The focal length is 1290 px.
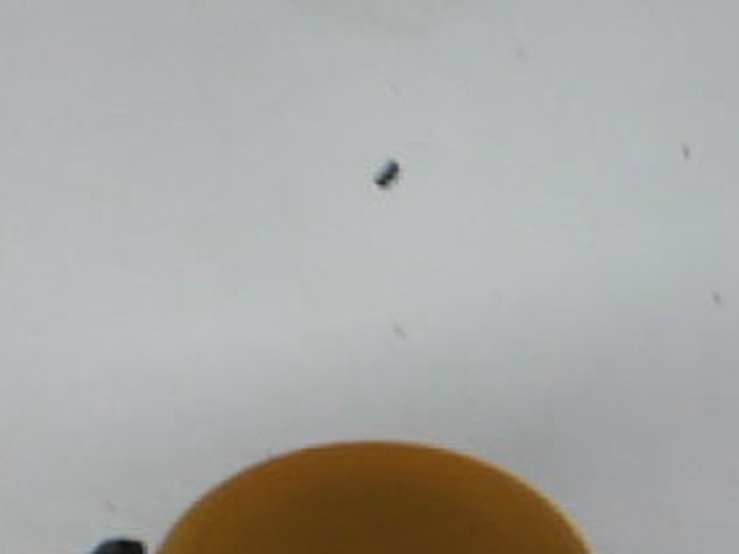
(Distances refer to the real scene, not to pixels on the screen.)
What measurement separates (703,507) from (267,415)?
88 mm

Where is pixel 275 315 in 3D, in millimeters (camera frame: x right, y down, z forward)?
(-19, 8, 259)

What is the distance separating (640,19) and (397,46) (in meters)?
0.050

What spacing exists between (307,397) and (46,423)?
52 mm

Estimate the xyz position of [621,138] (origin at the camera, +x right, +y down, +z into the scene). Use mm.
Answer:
(51, -28, 264)

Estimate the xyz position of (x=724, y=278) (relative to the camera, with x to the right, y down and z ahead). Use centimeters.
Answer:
(7.1, 0.0, 26.0)

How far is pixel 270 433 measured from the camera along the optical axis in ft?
0.837

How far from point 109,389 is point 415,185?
7.3cm

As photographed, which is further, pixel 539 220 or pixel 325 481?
pixel 539 220

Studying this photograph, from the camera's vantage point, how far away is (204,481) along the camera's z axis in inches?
10.00

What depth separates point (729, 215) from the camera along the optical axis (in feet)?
0.859

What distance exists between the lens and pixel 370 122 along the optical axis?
26.4 cm

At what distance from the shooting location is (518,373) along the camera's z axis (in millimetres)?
257

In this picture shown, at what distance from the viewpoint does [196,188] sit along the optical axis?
0.860 feet

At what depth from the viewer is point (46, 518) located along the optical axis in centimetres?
25.2

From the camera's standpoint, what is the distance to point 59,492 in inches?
9.95

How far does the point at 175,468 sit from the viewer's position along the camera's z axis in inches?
10.00

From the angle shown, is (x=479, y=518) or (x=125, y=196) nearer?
(x=479, y=518)

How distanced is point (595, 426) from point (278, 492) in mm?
153

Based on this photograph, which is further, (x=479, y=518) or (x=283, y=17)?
(x=283, y=17)

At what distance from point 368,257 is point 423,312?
0.016m
